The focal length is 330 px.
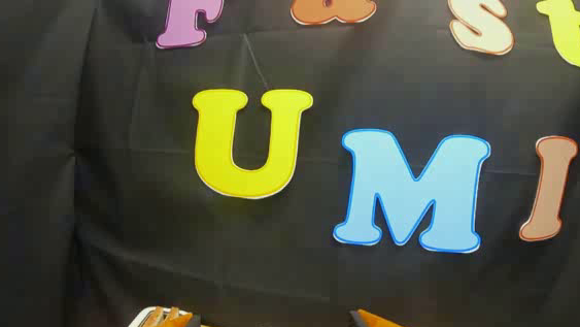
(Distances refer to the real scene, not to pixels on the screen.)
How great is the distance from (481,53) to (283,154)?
1.232ft

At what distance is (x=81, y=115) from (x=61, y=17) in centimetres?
25.1

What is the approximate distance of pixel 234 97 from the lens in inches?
20.61

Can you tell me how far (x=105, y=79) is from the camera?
1.862 ft

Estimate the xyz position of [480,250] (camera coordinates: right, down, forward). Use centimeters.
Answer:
(30.8, 15.5, 45.3)

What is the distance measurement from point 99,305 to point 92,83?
55.9 centimetres

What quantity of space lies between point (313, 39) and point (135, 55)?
0.34m

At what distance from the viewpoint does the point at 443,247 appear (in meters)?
0.46

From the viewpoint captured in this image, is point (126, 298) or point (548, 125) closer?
point (548, 125)

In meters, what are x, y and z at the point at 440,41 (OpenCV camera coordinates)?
(0.234, -0.220, 0.447)

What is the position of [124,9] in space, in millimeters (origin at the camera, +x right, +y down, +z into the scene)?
(-340, -372, 555)

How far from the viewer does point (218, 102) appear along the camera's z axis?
0.53 metres

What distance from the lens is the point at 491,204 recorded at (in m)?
0.45

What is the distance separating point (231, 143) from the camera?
52.6cm

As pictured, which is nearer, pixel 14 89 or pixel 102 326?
pixel 14 89

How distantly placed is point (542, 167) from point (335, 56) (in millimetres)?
395

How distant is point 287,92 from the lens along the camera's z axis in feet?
1.65

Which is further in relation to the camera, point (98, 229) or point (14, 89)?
point (98, 229)

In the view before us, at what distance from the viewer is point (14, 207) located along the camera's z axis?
1.465ft

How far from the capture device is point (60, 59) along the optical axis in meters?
0.51

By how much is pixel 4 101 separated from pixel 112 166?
0.27 m
